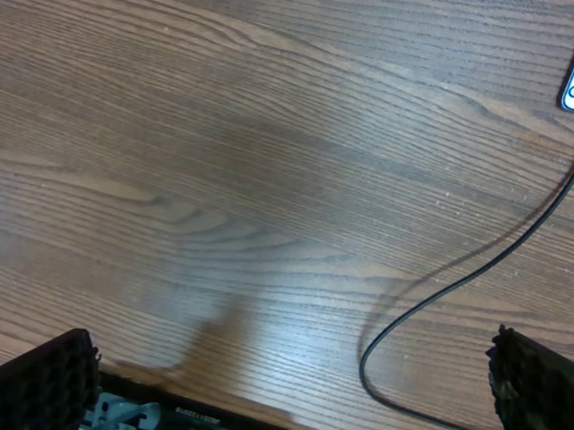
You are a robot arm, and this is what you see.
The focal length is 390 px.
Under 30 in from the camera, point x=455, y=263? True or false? True.
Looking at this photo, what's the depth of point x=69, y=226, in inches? Approximately 14.4 in.
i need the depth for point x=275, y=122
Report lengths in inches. Approximately 13.0 in.
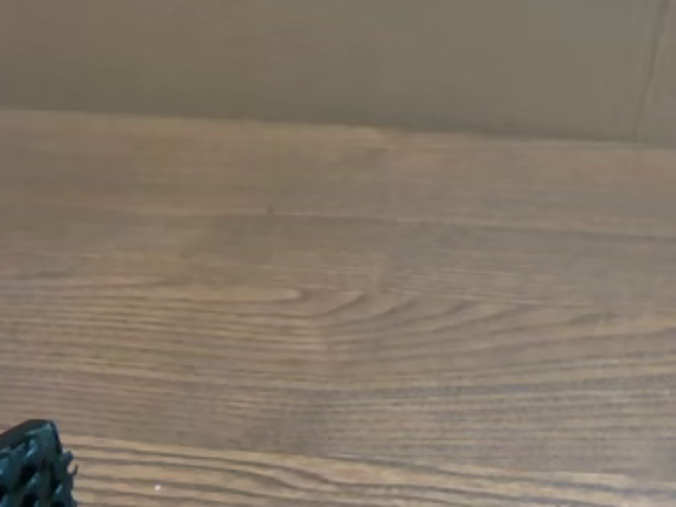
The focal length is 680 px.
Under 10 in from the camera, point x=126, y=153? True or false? False.
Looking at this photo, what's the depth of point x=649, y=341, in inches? Approximately 14.3 in.
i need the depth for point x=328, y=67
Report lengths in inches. Approximately 24.0 in.
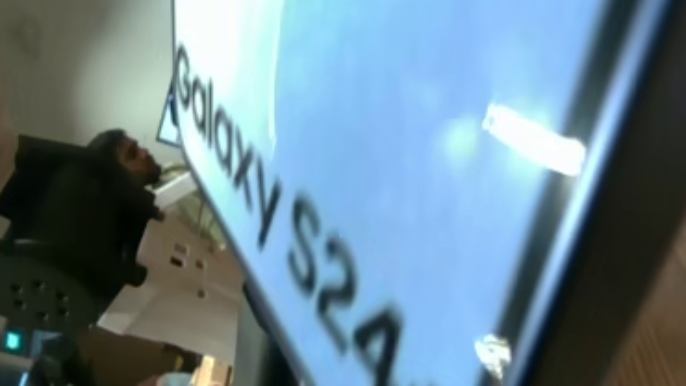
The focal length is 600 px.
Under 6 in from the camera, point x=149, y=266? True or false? False.
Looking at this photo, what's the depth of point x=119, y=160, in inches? Approximately 13.5 in.
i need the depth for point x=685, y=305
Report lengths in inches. Approximately 16.6 in.
